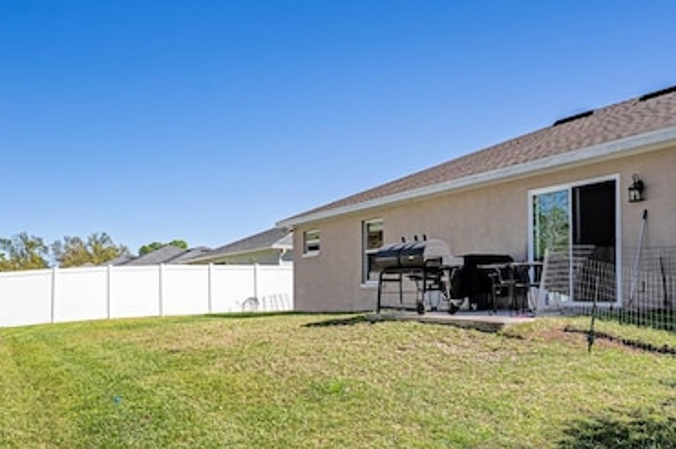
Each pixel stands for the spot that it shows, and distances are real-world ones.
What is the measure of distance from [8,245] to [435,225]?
188ft

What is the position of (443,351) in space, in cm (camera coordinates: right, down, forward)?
(121, 148, 725)

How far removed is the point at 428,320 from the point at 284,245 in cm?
1959

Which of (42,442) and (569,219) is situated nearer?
(42,442)

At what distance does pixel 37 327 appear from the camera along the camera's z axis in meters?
17.2

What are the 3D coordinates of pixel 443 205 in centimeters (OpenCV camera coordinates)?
(212, -36, 1309)

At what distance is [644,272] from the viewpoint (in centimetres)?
936

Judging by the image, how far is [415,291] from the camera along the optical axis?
43.6ft

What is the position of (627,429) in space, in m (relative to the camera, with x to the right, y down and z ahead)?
(2.12, 1.52, 4.64)

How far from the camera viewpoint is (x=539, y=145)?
1219cm

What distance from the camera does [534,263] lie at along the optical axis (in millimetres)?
9882

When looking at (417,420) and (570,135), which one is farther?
(570,135)

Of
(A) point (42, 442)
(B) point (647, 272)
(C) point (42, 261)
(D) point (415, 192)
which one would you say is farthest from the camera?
(C) point (42, 261)

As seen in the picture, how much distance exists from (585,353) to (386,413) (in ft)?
9.21

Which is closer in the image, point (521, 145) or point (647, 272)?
point (647, 272)

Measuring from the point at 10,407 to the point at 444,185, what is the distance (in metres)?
8.65

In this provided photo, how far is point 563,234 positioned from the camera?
10.7 meters

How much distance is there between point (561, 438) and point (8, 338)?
1366cm

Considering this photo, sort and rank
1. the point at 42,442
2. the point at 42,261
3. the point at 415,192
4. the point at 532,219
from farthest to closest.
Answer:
the point at 42,261 → the point at 415,192 → the point at 532,219 → the point at 42,442

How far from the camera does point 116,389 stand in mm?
6690

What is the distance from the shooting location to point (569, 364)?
643cm

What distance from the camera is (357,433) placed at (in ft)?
15.5

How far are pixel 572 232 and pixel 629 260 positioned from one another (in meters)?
1.12
